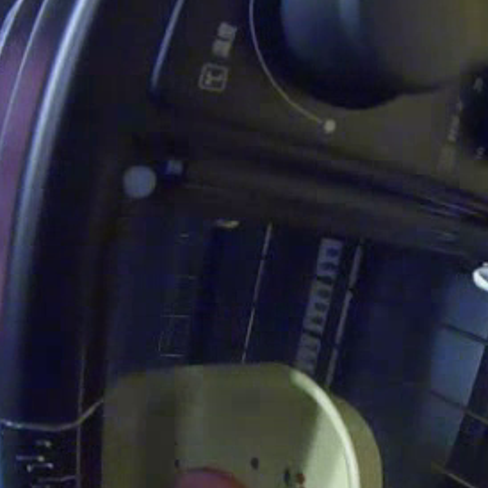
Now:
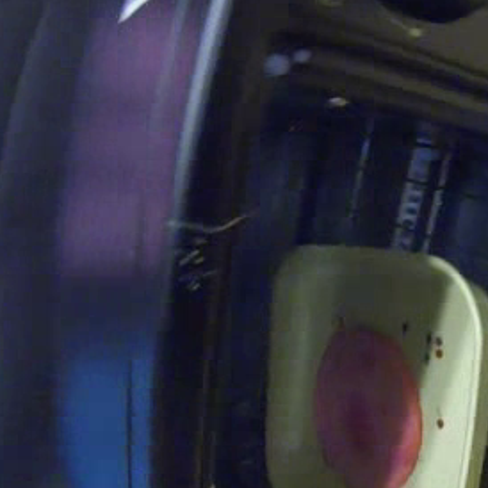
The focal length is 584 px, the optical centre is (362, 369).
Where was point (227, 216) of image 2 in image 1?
[79, 405]
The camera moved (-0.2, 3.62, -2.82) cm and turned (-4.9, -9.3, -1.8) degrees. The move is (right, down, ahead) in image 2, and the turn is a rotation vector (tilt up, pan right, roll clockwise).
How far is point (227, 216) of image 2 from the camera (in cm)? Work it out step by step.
Match in image 1: (79, 405)
Lens distortion: too large to triangulate
Depth ≈ 12.1 cm
